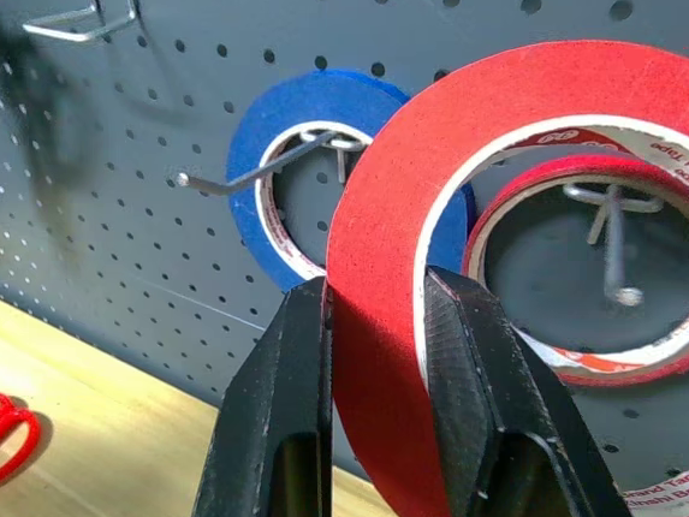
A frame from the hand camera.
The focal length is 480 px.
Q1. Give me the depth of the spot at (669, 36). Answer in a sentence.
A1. It's roughly 0.141 m from the lens.

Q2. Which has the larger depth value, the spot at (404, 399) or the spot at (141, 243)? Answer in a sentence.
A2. I'd go with the spot at (141, 243).

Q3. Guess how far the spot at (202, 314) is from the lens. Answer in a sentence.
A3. The spot at (202, 314) sits about 0.325 m away.

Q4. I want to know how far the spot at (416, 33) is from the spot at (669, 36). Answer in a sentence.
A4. The distance is about 0.077 m.

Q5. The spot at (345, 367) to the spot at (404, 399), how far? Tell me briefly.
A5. Close to 0.012 m.

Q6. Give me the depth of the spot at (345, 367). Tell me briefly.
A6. Looks like 0.090 m.

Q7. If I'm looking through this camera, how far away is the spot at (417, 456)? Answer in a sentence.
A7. The spot at (417, 456) sits about 0.086 m away.

